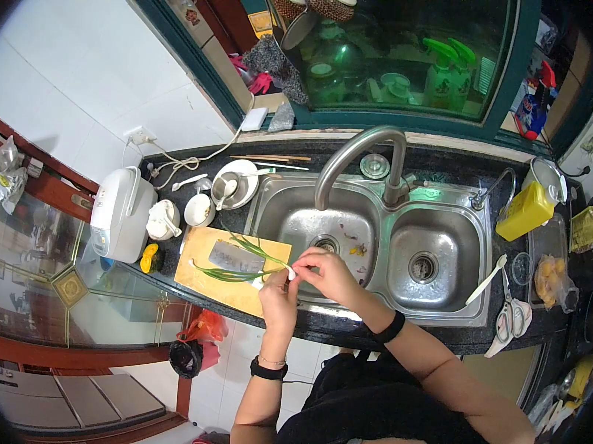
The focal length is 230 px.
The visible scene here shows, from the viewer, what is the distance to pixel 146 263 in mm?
649

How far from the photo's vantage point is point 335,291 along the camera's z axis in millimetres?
347

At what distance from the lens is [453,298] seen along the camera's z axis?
566 mm

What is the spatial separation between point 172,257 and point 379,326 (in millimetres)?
681

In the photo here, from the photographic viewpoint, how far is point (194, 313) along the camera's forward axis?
52.65 inches

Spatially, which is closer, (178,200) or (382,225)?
(382,225)

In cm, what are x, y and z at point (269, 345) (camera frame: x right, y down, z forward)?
(-4.4, 20.7, 33.9)

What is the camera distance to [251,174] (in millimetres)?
679

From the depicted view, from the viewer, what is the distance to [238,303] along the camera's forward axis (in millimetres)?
581

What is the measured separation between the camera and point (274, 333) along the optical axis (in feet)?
1.132

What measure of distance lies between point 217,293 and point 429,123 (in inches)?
29.67

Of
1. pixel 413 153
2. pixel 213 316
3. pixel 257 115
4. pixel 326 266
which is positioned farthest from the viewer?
pixel 213 316

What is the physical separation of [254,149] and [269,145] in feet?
0.200

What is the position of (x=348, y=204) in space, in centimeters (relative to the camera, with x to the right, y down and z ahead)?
(16.5, -5.5, 71.0)

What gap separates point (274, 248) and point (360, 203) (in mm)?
291

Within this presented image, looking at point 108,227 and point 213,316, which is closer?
point 108,227

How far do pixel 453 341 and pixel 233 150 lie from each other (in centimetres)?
88.0

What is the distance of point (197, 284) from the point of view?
63.0 cm

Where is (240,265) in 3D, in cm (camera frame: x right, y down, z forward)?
(-15.4, 11.9, 60.5)

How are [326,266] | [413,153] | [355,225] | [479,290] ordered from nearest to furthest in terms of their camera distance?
1. [326,266]
2. [479,290]
3. [413,153]
4. [355,225]

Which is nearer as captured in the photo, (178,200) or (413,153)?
(413,153)

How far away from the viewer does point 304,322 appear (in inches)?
20.93

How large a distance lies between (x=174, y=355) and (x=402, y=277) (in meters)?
1.335
